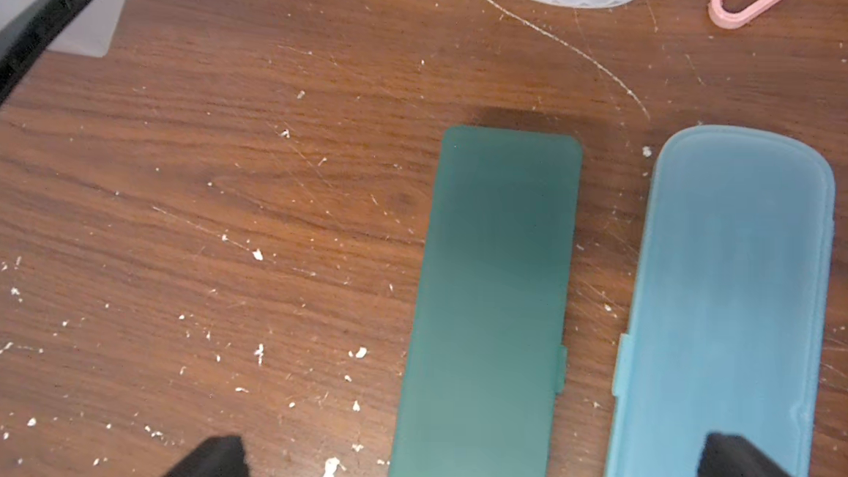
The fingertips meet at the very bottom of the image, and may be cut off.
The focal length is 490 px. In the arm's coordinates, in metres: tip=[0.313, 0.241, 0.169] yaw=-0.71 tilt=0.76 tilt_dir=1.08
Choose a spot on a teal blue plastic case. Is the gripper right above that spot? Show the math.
Teal blue plastic case: at (720, 344)
Where the gripper would land: (512, 391)
Gap right in the image ≈ 0.090 m
Gap up in the image ≈ 0.019 m
Image right, in the arm's axes = (cos(yaw), sin(yaw)) = (cos(-0.71), sin(-0.71)) = (0.758, -0.652)
Image up, in the arm's axes = (-sin(yaw), cos(yaw)) = (0.652, 0.758)
Move = gap right * image right + gap up * image up = 0.090 * (0.758, -0.652) + 0.019 * (0.652, 0.758) = (0.081, -0.044) m
New position = tip + move = (0.313, 0.241) + (0.081, -0.044) = (0.394, 0.197) m
Length of the move = sqrt(0.081^2 + (-0.044)^2) = 0.092 m
Lined up (within 0.02 m)? 0.092 >= 0.02, so no
